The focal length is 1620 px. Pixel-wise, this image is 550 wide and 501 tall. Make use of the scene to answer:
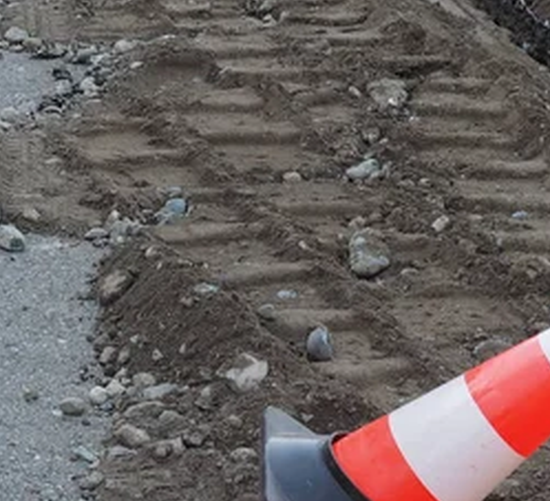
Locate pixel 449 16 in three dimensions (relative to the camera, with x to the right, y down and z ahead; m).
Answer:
(0.75, -1.01, 7.03)

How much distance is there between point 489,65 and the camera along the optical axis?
6.28 m

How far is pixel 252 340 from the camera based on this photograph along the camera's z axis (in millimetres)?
4049

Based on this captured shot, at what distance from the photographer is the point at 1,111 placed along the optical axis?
563 cm

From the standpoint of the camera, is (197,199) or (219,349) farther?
(197,199)

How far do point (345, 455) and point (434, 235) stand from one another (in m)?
1.70

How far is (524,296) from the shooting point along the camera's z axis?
4601 millimetres

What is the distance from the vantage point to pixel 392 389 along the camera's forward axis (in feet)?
13.2

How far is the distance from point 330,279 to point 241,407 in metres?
0.84

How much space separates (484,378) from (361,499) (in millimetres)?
347

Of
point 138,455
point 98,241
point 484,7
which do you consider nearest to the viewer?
point 138,455

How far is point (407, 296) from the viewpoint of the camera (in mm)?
4566

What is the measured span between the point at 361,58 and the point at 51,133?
1426mm

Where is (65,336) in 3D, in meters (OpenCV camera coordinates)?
(-0.55, 0.22, 4.23)

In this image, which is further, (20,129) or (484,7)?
(484,7)

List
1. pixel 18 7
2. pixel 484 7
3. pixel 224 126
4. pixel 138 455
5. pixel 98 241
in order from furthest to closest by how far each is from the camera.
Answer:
pixel 484 7, pixel 18 7, pixel 224 126, pixel 98 241, pixel 138 455

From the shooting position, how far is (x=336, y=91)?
6.00 m

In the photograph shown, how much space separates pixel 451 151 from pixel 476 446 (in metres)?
2.54

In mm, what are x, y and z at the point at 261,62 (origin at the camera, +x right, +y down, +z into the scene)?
(-51, -720, 6263)

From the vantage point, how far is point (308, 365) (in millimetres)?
4016

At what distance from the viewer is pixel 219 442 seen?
3704mm

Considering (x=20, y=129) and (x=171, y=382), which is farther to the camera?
(x=20, y=129)

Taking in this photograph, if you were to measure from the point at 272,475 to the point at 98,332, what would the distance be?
108 centimetres
